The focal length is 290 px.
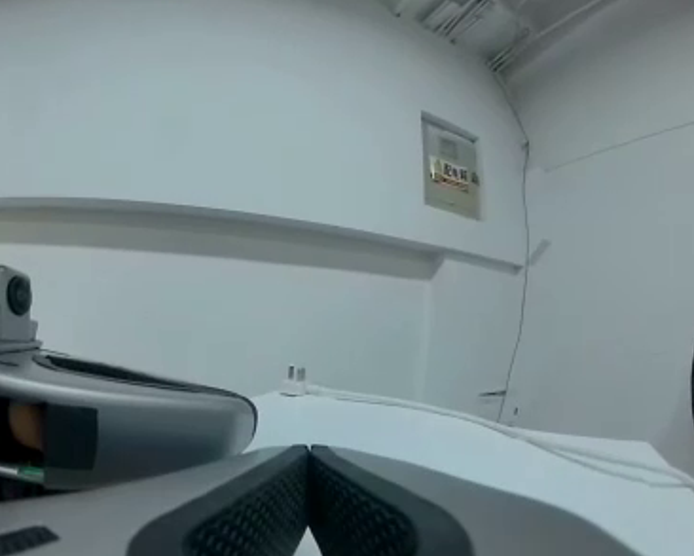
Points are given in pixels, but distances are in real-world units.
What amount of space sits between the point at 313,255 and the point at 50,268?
1.11m

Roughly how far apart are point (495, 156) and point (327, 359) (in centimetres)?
158.3

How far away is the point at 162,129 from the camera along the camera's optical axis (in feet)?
2.96

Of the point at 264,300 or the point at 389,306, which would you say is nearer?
the point at 264,300

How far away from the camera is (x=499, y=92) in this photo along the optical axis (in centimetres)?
180.3

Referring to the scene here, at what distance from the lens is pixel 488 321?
5.076ft

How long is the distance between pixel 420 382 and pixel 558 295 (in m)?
0.93

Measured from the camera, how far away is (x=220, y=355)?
1056 mm

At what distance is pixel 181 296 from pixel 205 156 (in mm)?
553

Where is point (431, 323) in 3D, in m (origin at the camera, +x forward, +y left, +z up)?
(1.479, -0.447, -0.234)

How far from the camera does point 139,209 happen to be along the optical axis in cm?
91.8

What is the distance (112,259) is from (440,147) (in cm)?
167.8

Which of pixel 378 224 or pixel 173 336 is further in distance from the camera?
pixel 378 224

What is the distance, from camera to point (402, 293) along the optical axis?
1.46 m

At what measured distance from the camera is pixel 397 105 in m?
1.38

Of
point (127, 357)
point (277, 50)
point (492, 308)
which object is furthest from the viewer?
point (492, 308)

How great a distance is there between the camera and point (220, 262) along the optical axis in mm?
1091

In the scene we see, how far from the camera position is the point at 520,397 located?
1.48 meters

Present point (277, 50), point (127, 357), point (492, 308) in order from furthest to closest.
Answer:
point (492, 308) > point (277, 50) > point (127, 357)

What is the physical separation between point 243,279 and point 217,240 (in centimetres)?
19.7

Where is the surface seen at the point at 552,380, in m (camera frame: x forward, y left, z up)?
(1.354, -1.142, -0.530)

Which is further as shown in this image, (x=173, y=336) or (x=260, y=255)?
(x=260, y=255)

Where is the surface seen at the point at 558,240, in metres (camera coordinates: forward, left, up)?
(1.502, -1.232, 0.240)
